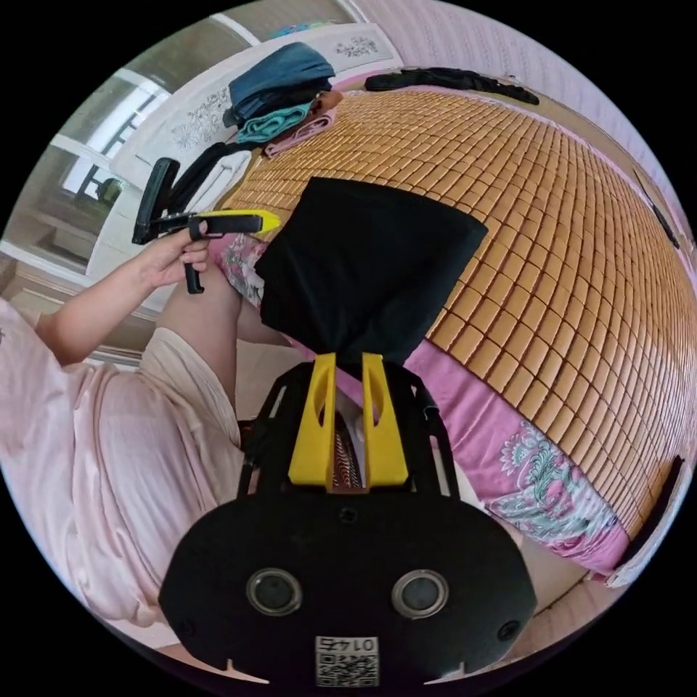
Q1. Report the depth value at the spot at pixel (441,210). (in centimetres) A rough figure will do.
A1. 19 centimetres

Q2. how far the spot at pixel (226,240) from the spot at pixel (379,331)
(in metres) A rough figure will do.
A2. 0.48 metres

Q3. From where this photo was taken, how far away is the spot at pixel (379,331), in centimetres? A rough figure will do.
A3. 21 centimetres

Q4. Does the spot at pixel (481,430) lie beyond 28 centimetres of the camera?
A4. no

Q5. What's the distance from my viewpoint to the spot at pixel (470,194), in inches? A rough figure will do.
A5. 9 inches

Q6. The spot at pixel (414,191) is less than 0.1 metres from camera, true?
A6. no

